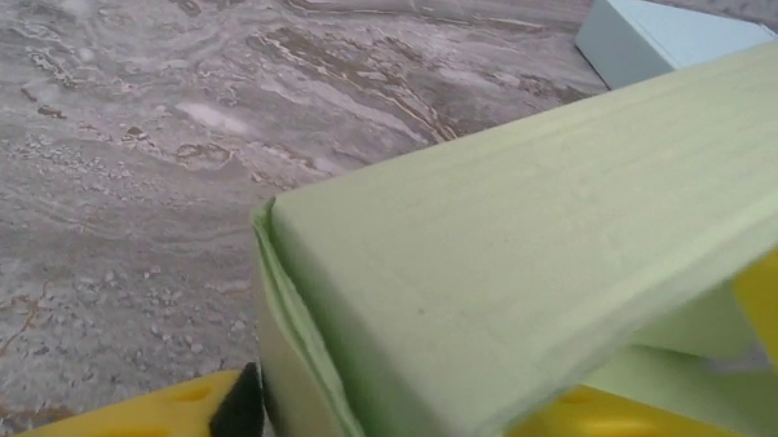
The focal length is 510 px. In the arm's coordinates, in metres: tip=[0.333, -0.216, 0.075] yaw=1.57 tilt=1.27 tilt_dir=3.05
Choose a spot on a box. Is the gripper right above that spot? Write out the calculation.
Box: at (507, 272)
Spot straight below the gripper: (377, 398)
Offset right in the image ≈ 0.012 m
Offset up in the image ≈ 0.008 m
Image right, in the arm's axes = (cos(yaw), sin(yaw)) = (cos(1.57), sin(1.57)) = (0.001, 1.000)
Image up, in the arm's axes = (-sin(yaw), cos(yaw)) = (-1.000, 0.001)
Move = offset right × image right + offset up × image up = 0.012 × (0.001, 1.000) + 0.008 × (-1.000, 0.001) = (-0.008, 0.012) m
Goal = tip + move = (0.333, -0.216) + (-0.008, 0.012) = (0.325, -0.204) m
Length of the move = √((-0.008)² + 0.012²) = 0.014 m
Lined up (within 0.02 m)? 0.014 < 0.02, so yes
